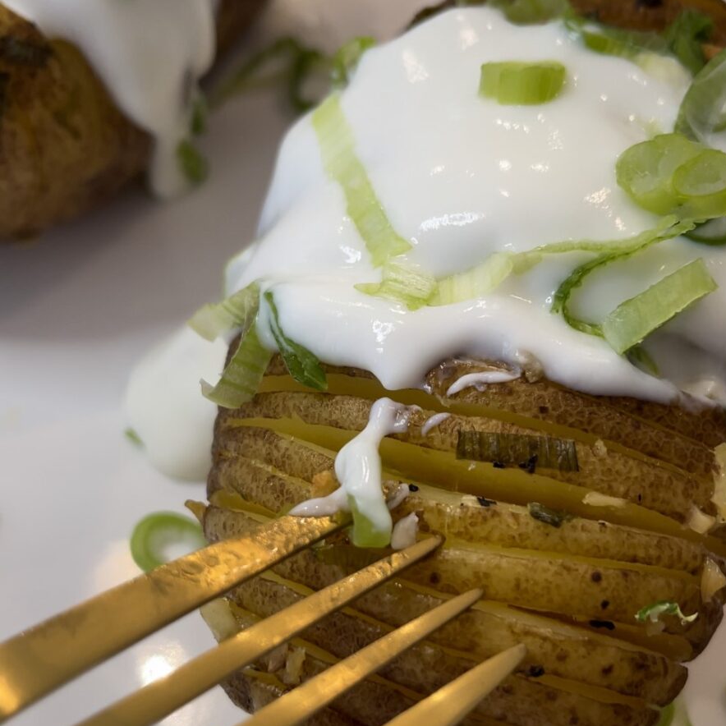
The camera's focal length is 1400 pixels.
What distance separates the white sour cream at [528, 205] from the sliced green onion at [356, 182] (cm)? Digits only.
1.9
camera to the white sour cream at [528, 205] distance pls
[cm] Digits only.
13.0
